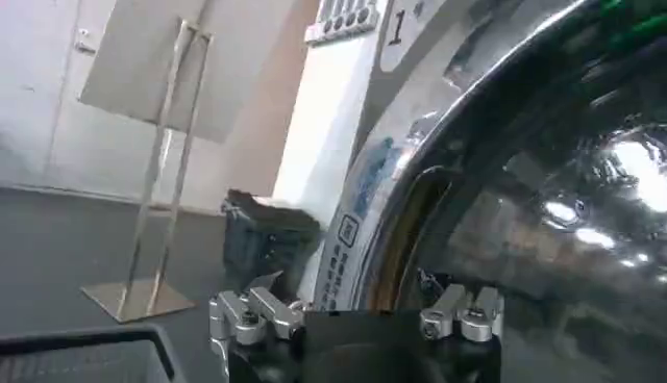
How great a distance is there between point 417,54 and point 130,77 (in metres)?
1.185

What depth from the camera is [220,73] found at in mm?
1359

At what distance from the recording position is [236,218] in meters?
1.615

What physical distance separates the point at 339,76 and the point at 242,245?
955 mm

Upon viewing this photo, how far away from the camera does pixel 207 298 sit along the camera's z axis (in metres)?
1.527

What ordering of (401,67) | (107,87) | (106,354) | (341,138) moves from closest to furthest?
(401,67)
(106,354)
(107,87)
(341,138)

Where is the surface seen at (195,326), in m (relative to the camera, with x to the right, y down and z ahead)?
(-0.529, 0.475, 1.276)

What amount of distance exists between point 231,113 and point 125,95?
40.4cm

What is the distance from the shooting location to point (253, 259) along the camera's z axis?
158.1 cm

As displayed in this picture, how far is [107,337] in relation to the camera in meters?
0.678

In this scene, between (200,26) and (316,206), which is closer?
(200,26)

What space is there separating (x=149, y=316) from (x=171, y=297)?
18.7 centimetres

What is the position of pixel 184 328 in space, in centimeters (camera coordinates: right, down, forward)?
(-55.3, 47.0, 124.0)

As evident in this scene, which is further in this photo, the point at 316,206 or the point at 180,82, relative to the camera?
the point at 316,206

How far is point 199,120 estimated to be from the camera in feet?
4.522

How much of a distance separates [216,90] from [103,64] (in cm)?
38.1

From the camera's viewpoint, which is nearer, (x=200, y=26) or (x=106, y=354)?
(x=106, y=354)

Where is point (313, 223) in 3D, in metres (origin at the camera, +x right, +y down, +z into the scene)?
(-0.122, 0.123, 1.715)

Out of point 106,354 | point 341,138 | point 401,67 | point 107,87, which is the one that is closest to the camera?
point 401,67

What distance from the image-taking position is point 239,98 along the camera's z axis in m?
1.462

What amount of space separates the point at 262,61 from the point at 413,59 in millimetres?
1277

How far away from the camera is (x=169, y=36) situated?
1.196 m

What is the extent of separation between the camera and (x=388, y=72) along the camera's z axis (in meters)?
0.353
